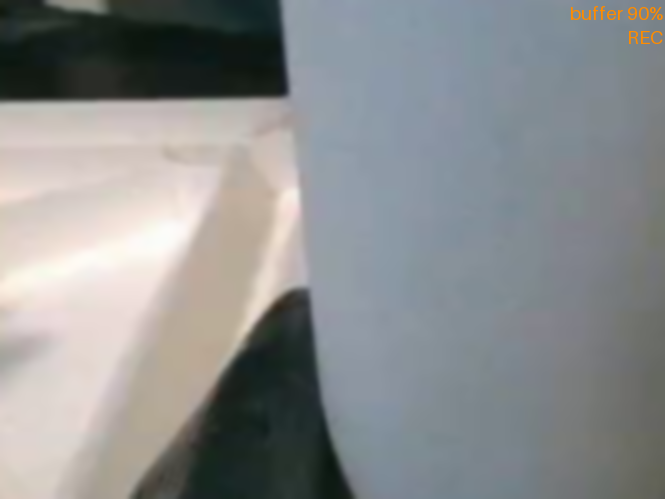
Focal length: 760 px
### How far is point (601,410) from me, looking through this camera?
About 0.058 m.

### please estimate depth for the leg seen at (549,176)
The leg seen at (549,176) sits about 0.048 m away.

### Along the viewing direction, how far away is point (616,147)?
The depth is 0.047 m.

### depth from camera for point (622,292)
Point (622,292) sits about 0.052 m away.

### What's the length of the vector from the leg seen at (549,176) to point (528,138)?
Estimated: 0.003 m.

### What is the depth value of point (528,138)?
That's 0.047 m.

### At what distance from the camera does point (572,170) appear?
Roughly 0.048 m from the viewpoint.

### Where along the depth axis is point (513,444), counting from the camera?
0.059 m, roughly.

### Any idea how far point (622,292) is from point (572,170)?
roughly 0.011 m

